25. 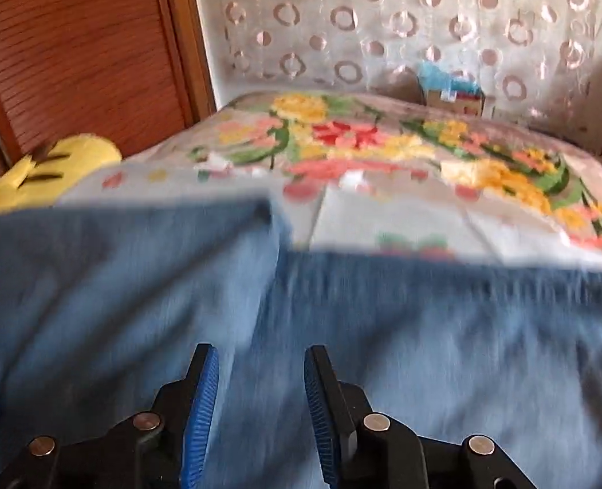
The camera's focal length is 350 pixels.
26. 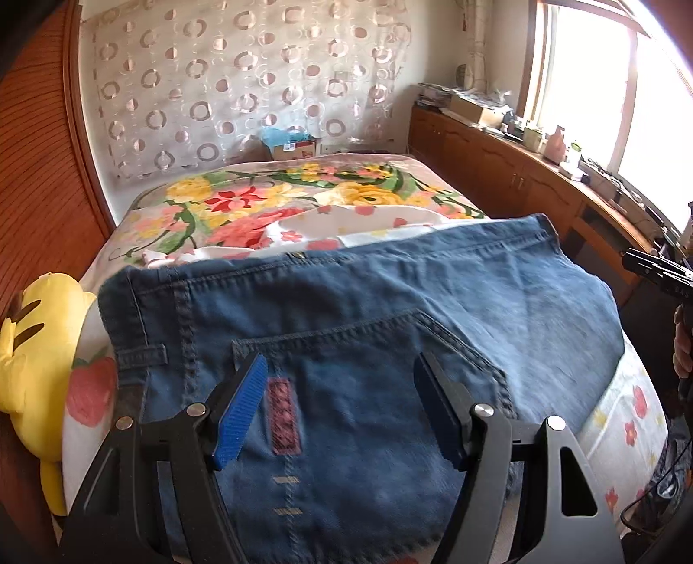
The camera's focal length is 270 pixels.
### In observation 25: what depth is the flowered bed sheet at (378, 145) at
0.972 m

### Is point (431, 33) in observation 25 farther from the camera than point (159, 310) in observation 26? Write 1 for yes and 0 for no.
1

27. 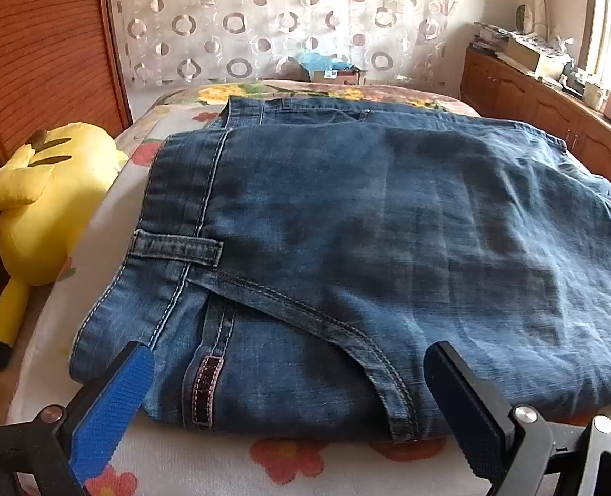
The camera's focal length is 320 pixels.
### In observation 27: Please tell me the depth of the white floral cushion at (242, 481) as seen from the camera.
0.119 m

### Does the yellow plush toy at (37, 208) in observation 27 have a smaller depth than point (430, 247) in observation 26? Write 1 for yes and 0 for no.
0

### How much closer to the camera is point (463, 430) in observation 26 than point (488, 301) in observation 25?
0.110 m

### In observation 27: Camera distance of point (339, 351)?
0.148 m

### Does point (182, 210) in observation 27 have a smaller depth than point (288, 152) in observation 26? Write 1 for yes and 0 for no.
1

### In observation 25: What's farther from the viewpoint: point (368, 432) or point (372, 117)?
point (372, 117)

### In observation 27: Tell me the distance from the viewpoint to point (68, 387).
0.139 m

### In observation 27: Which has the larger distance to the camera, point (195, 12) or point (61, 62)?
point (195, 12)

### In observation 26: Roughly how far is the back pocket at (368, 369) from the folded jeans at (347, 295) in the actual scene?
0.054 m

